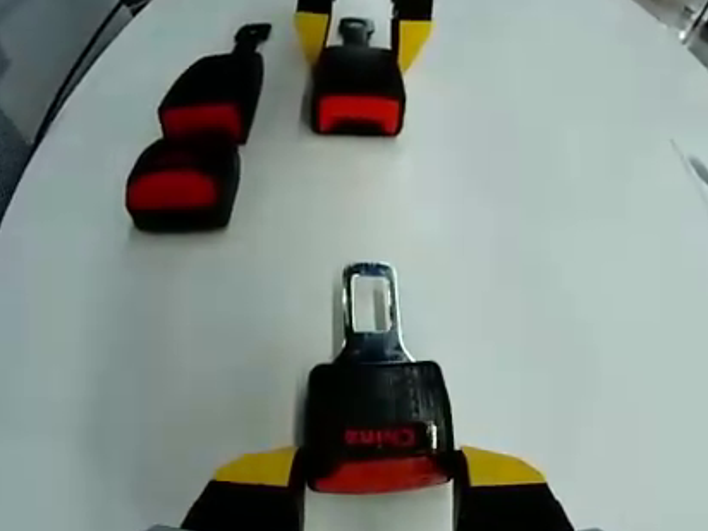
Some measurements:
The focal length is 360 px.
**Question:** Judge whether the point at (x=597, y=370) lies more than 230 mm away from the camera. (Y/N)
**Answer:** N

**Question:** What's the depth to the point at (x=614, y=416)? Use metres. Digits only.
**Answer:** 0.137

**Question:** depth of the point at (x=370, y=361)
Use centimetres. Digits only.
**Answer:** 13.7

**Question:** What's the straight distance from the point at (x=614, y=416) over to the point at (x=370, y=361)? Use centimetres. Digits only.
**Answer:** 12.9

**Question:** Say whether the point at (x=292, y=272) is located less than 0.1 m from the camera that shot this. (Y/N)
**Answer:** N

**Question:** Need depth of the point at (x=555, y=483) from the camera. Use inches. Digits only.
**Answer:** 4.8

